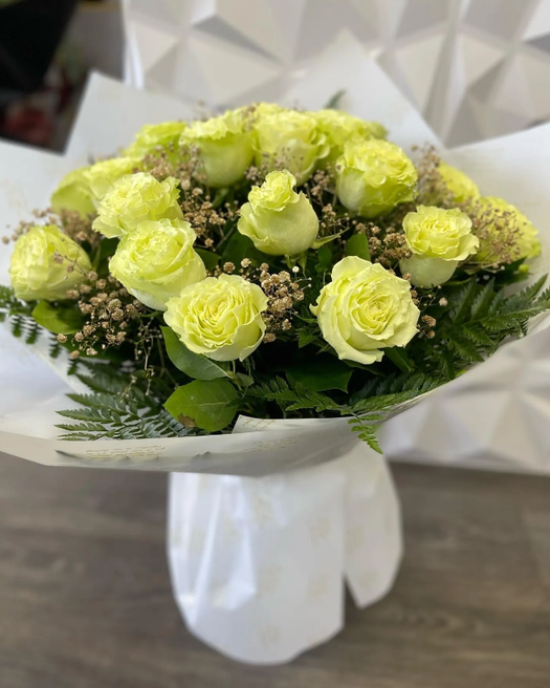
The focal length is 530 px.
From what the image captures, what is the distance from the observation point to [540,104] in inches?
28.7

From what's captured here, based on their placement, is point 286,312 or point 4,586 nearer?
point 286,312

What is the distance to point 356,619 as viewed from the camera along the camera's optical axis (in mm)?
749

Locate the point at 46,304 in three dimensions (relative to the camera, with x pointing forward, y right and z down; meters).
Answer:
(0.48, -0.21, -0.04)

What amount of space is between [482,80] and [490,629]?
0.76 meters

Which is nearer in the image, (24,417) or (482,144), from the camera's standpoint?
(24,417)

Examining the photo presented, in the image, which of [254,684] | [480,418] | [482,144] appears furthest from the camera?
[480,418]

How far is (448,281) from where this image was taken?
475 mm

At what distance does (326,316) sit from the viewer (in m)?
0.36

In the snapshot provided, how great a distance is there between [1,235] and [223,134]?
0.31 meters

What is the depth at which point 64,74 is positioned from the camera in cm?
123

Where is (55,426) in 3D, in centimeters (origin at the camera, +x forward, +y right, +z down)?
(43, -18, 7)

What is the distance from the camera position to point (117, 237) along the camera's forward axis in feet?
1.53

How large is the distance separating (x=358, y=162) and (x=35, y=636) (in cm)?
74

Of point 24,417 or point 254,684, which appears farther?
point 254,684

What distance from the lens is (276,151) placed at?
1.56 feet

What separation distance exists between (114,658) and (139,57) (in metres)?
0.83

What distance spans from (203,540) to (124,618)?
0.64 ft

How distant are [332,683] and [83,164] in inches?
29.3

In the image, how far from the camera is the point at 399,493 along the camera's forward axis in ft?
3.11

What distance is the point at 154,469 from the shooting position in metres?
0.43

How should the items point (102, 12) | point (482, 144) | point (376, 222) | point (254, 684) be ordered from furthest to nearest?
point (102, 12)
point (254, 684)
point (482, 144)
point (376, 222)

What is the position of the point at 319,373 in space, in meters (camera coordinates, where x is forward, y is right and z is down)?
(0.42, 0.03, 0.02)
